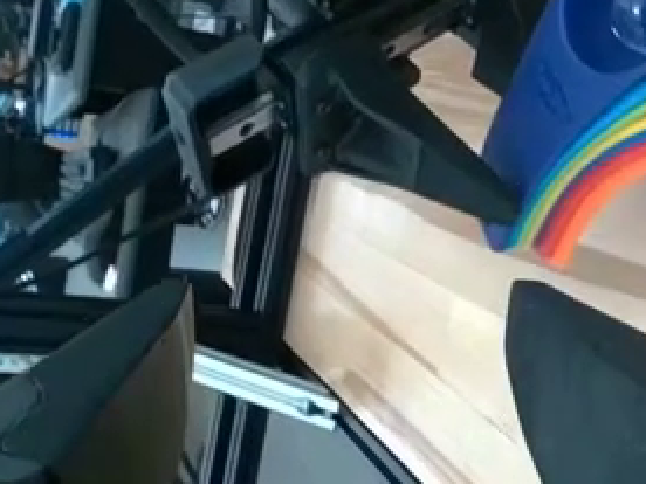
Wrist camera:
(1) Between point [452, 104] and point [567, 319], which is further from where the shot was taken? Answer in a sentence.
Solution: Of point [567, 319] and point [452, 104], the more distant from the viewpoint is point [452, 104].
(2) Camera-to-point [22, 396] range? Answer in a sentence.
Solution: By my estimate, point [22, 396] is 7.0 cm from the camera.
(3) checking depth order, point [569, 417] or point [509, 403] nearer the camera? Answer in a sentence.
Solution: Of point [509, 403] and point [569, 417], the one nearer the lens is point [569, 417].
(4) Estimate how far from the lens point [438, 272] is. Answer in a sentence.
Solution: The camera sees point [438, 272] at a depth of 40.2 cm.
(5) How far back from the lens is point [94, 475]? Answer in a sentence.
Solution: From where the picture was taken, point [94, 475] is about 6.6 cm away.
